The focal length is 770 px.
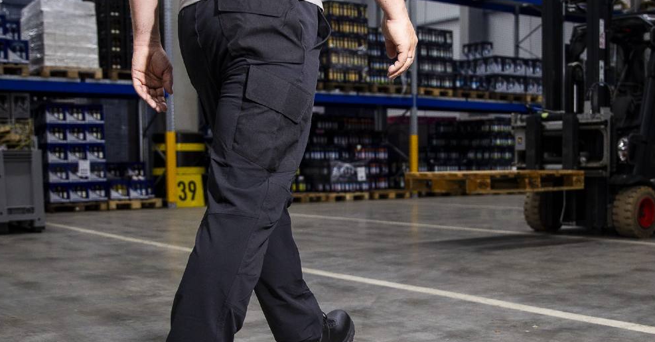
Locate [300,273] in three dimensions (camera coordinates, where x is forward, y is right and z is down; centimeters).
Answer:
(221, -8, 30)

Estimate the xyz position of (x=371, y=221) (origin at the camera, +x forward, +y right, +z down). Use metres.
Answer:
(8.82, 0.51, 0.58)

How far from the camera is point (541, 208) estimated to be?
23.6 ft

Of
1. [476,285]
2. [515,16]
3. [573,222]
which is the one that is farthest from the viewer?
[515,16]

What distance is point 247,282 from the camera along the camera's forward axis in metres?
1.77

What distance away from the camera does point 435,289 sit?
13.8ft

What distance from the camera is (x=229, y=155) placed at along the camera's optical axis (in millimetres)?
1752

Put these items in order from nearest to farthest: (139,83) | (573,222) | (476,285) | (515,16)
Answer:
(139,83)
(476,285)
(573,222)
(515,16)

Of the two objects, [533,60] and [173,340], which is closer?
[173,340]

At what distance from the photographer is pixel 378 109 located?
602 inches

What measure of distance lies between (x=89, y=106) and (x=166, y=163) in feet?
4.87

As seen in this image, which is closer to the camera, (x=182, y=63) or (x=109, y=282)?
(x=109, y=282)

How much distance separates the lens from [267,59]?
1754mm

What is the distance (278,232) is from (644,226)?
545 cm

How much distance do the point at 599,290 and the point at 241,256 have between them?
2910 millimetres

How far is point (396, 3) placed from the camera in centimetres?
194

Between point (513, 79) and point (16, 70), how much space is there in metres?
9.26

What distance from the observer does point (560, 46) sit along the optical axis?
7663 mm

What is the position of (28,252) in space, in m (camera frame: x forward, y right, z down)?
(6.30, -2.44, 0.67)

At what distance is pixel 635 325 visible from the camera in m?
3.21

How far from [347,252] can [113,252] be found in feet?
6.20

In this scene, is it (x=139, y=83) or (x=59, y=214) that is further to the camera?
(x=59, y=214)

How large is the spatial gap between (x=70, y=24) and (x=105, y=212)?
268 cm
